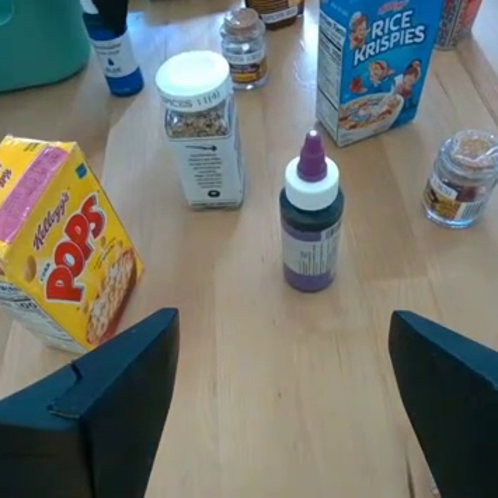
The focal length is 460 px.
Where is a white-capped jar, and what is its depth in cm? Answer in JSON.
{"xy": [195, 86], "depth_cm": 26.7}
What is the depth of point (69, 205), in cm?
23.2
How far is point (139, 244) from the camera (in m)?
0.340
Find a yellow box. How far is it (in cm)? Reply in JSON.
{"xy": [30, 239], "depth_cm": 20.8}
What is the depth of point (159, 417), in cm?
9.1
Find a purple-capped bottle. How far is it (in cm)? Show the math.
Location: (310, 194)
Edge pixels: (281, 211), (341, 211)
Span in the image = 341 - 281 = 60 px
Actual span ≈ 3.2 cm
Depth = focal length · actual span / span in the image = 460 · 3.2 / 60 = 24.5 cm
